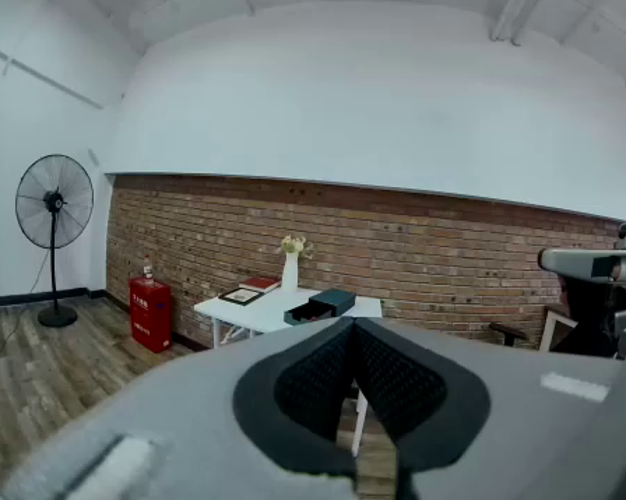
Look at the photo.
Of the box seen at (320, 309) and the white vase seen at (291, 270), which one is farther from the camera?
the white vase

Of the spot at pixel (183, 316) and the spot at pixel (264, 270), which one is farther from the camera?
the spot at pixel (183, 316)

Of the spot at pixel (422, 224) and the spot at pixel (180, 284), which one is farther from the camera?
the spot at pixel (180, 284)

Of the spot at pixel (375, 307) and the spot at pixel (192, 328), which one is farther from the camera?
the spot at pixel (192, 328)

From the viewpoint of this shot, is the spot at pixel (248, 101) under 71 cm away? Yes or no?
no

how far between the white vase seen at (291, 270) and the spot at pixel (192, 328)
about 114 cm

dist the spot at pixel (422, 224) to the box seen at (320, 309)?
about 79 cm

